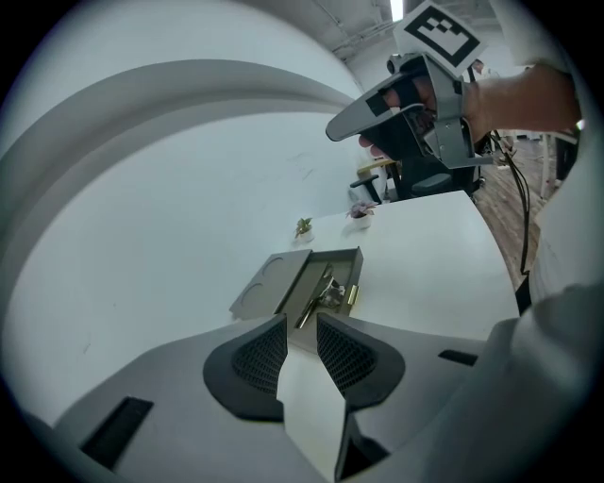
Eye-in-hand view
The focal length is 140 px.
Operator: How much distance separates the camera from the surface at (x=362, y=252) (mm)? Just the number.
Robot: 348
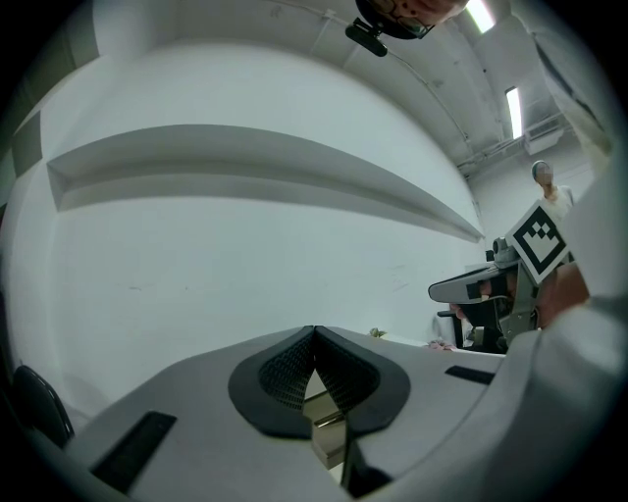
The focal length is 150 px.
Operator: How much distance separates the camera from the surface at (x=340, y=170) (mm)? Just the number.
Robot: 553
